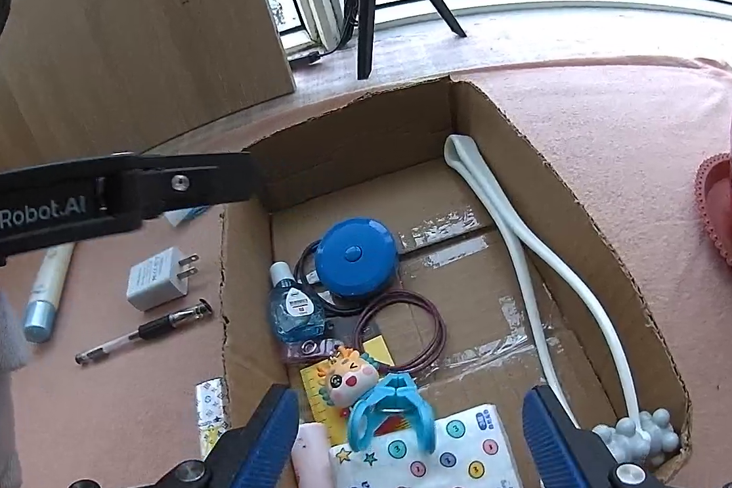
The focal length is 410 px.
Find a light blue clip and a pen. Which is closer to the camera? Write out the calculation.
Light blue clip: at (391, 412), depth ≈ 15.7 cm
Pen: at (145, 333), depth ≈ 23.8 cm
Comparison: 15.7 < 23.8
Closer to the camera: light blue clip
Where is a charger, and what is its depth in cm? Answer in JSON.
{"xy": [158, 280], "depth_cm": 24.0}
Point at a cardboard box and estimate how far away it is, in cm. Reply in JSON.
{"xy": [355, 139], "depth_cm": 25.2}
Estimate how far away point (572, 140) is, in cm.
27.7
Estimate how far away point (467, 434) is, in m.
0.150
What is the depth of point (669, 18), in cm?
40.8
